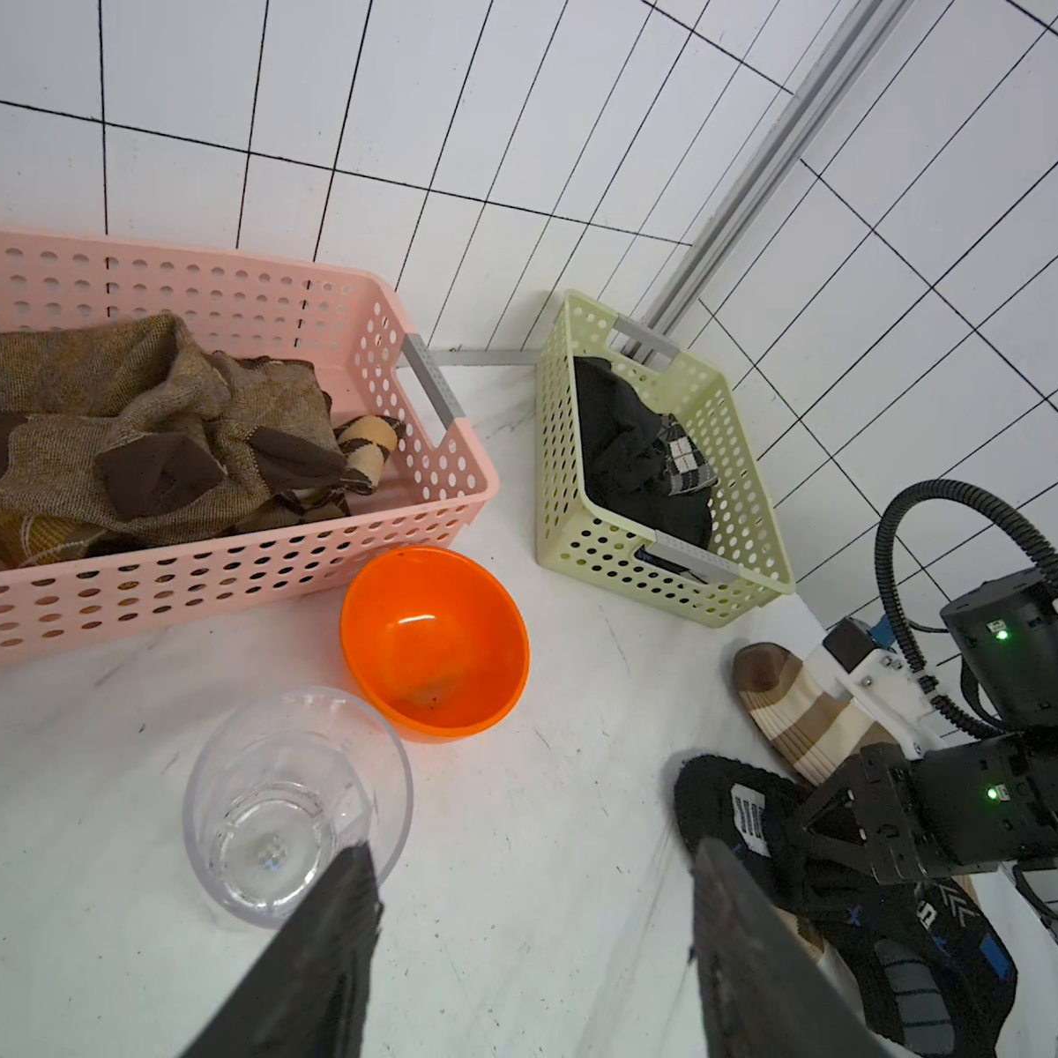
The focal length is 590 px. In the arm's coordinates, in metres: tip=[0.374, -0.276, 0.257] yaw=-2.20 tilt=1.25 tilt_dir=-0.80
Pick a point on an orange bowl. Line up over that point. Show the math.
Orange bowl: pixel (434, 626)
Spot straight below the gripper: (256, 1017)
Error right in the image ~ 0.053 m
Error up in the image ~ 0.185 m
Image right, in the arm's axes = (cos(yaw), sin(yaw)) = (cos(-2.20), sin(-2.20)) = (-0.589, -0.808)
Image up, in the arm's axes = (-sin(yaw), cos(yaw)) = (0.808, -0.589)
Move = error right * image right + error up * image up = 0.053 * (-0.589, -0.808) + 0.185 * (0.808, -0.589) = (0.118, -0.152) m
Target = tip + move = (0.374, -0.276) + (0.118, -0.152) = (0.492, -0.428) m
Length of the move = sqrt(0.118**2 + (-0.152)**2) = 0.192 m
Lined up already (within 0.02 m)? 0.192 >= 0.02, so no
